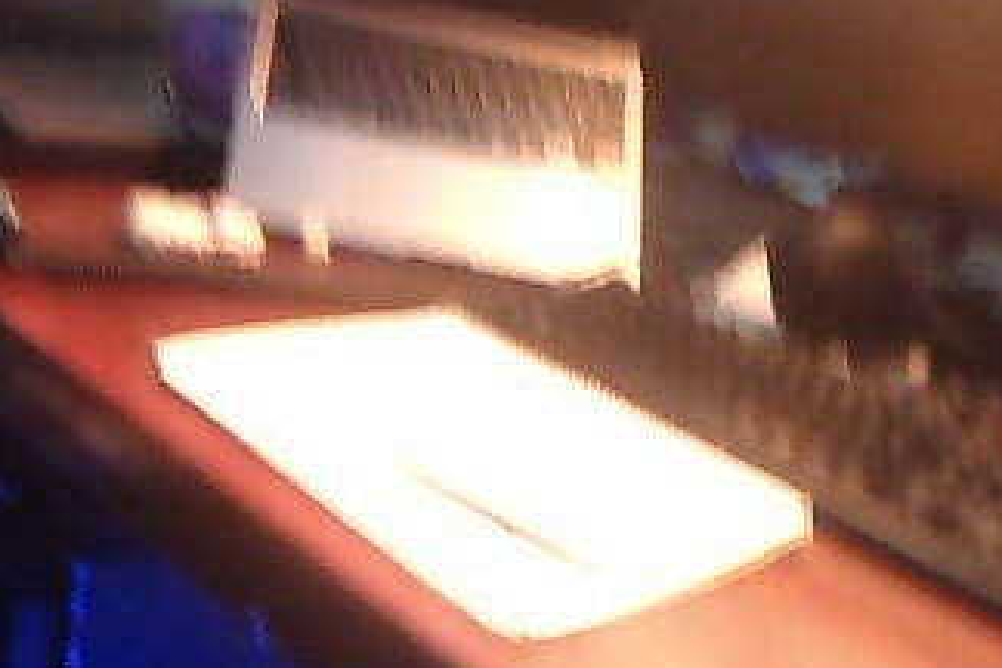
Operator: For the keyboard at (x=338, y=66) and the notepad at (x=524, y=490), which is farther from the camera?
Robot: keyboard
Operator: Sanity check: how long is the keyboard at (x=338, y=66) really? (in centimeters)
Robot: 26.5
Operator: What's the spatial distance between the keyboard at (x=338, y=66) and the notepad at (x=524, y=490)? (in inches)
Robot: 19.3
